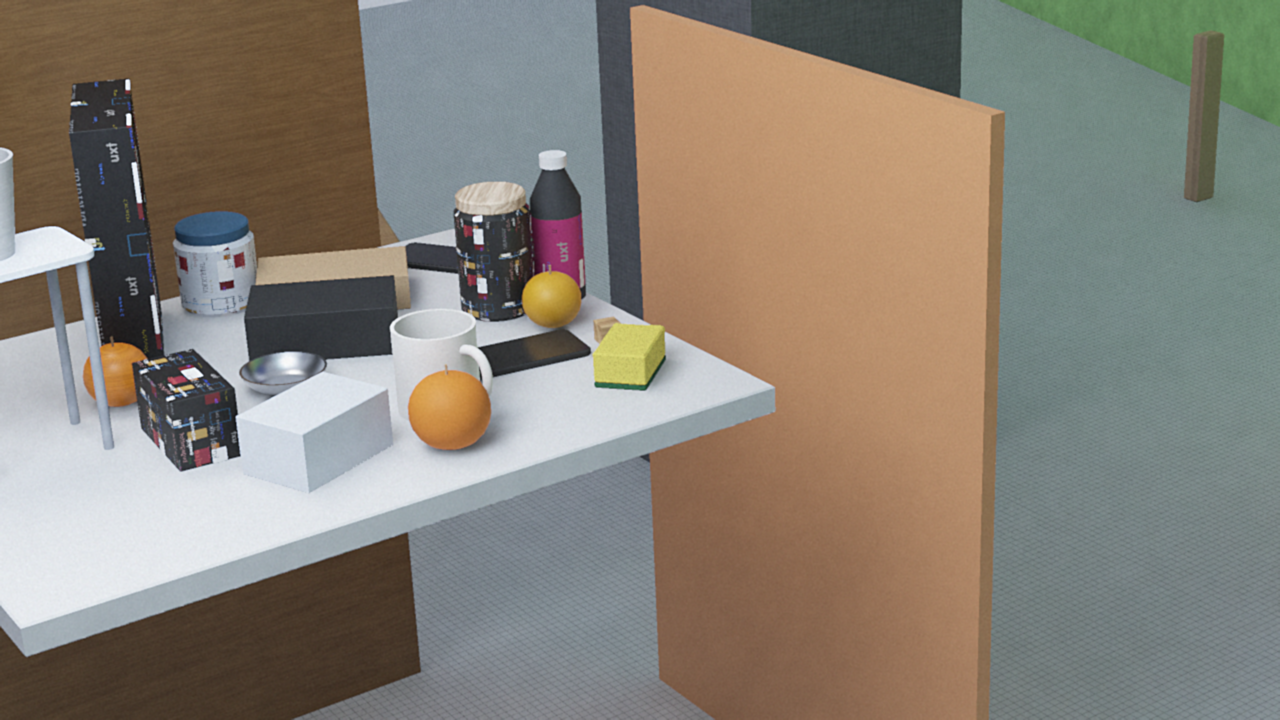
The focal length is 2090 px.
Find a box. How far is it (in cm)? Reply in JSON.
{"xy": [115, 215], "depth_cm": 212.9}
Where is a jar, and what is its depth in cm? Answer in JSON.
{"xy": [215, 263], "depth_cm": 233.3}
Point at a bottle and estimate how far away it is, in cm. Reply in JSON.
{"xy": [557, 221], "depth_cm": 231.7}
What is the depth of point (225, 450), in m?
2.002
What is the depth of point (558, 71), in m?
6.295
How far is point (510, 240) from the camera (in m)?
2.277
